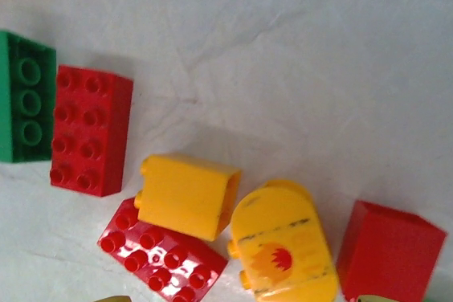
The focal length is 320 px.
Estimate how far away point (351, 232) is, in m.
0.148
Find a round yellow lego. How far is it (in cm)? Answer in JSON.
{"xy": [279, 242], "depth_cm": 13.7}
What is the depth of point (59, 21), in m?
0.175
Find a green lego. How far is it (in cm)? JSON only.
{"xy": [20, 64], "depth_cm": 15.7}
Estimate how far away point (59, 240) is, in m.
0.197
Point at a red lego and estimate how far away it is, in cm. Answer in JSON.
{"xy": [93, 98], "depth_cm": 15.6}
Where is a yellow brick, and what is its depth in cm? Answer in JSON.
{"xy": [188, 194], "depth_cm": 14.2}
